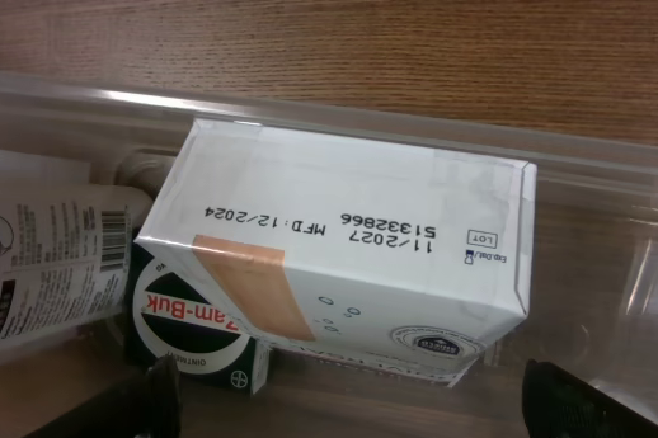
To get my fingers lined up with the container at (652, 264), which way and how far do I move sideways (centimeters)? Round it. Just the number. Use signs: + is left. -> -12
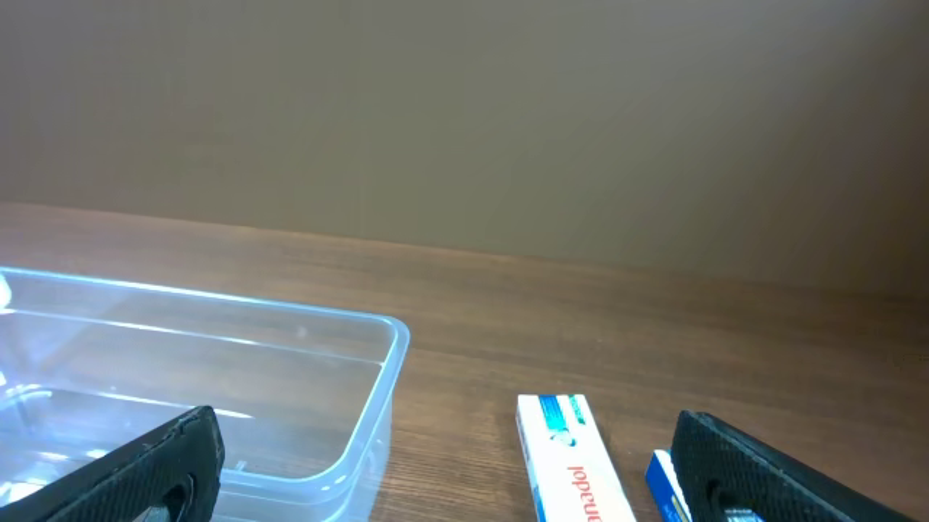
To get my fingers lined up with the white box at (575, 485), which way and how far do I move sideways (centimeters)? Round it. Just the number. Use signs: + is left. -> -7
